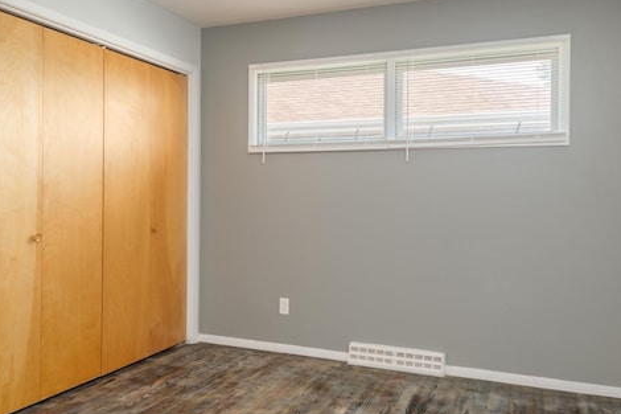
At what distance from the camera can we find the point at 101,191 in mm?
3390

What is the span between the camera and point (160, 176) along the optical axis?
3926 mm

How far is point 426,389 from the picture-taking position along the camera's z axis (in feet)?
11.1

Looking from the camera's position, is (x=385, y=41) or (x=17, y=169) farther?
(x=385, y=41)

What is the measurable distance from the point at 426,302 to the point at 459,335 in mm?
293

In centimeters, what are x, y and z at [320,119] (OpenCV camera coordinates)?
(7, -64, 406)

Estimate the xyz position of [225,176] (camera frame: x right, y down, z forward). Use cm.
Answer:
(-67, -24, 427)

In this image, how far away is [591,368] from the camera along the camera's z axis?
335 cm

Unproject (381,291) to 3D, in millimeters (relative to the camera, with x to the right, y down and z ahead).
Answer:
(488, 587, 3839)

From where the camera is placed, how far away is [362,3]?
12.5 ft

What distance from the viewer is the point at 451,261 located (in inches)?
144

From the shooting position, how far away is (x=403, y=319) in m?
3.78

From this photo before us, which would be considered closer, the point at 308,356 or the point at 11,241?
the point at 11,241

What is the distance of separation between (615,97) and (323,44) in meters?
1.91

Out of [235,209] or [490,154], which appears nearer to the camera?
[490,154]

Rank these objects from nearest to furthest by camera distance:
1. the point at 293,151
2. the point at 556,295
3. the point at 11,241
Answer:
the point at 11,241
the point at 556,295
the point at 293,151

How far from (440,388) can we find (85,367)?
85.6 inches

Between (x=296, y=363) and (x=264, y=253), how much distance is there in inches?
33.0

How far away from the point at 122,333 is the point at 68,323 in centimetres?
50

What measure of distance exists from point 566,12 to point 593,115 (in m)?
0.66

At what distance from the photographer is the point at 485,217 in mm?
3568

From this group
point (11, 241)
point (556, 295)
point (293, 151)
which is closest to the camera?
point (11, 241)

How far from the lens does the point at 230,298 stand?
14.0ft
